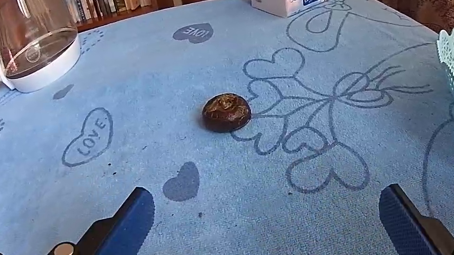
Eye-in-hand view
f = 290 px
How wide does the dark round fruit measure?
Answer:
43mm
What distance separates the dark round fruit from the camera?
Answer:
252mm
